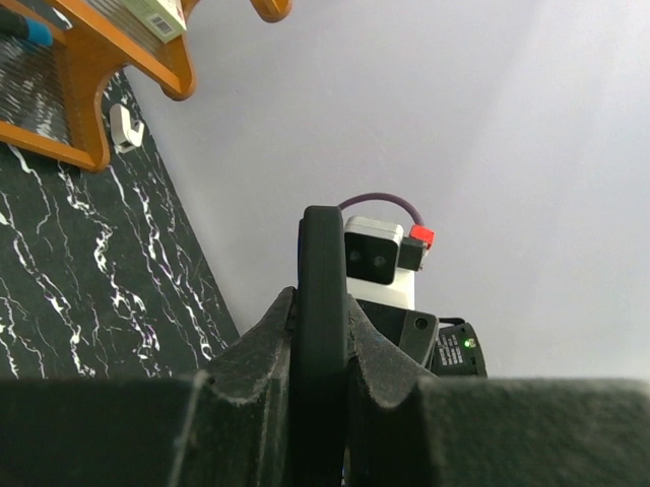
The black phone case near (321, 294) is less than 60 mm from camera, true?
no
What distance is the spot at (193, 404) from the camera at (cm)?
3.8 cm
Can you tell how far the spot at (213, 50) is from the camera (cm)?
72.0 cm
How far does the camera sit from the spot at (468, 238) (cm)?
73.4 cm
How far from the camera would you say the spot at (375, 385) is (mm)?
73 mm
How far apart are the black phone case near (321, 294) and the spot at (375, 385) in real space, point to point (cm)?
3.7 cm
